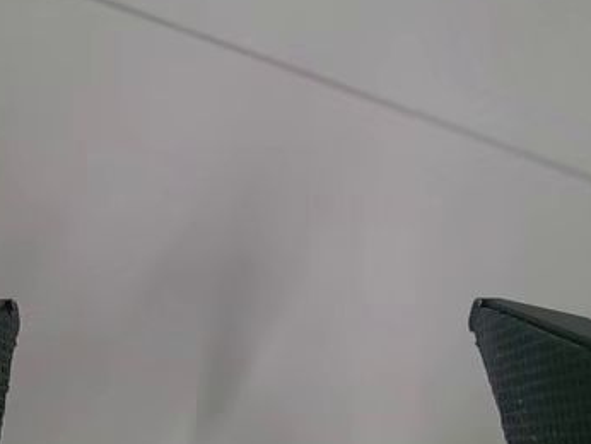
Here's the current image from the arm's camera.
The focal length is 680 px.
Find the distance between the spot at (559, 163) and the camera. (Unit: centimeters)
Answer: 23.3
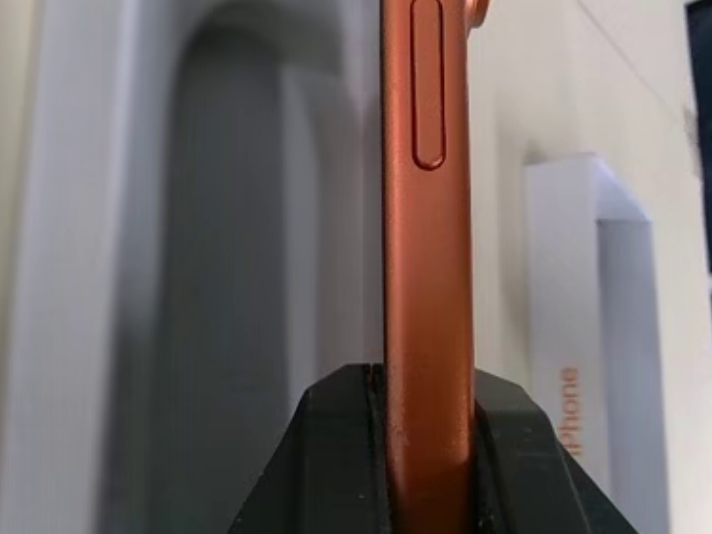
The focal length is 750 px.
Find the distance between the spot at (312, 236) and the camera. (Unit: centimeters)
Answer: 16.6
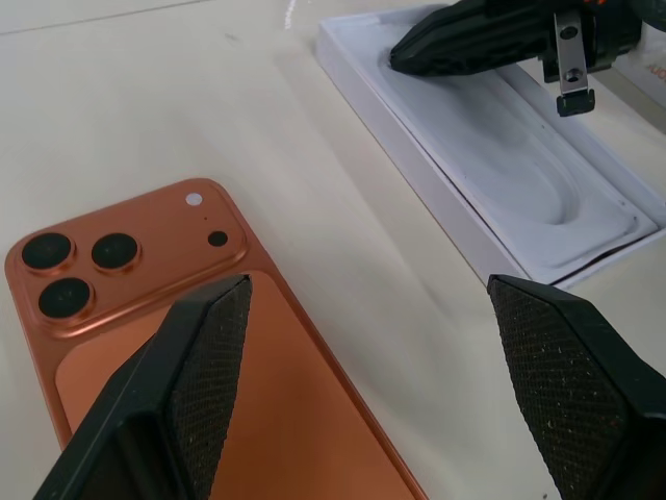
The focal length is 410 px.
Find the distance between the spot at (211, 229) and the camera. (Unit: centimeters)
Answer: 15.0
